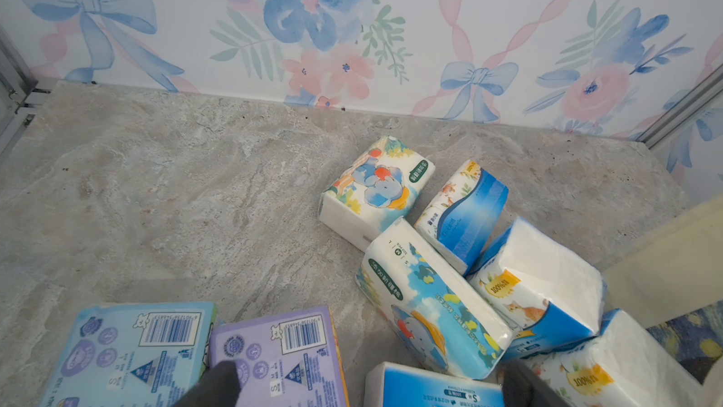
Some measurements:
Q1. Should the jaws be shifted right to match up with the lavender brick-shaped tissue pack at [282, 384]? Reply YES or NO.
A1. NO

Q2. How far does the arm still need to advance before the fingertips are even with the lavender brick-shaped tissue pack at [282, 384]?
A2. 86mm

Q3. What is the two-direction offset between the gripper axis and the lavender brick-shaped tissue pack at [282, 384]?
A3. left by 68mm / down by 136mm

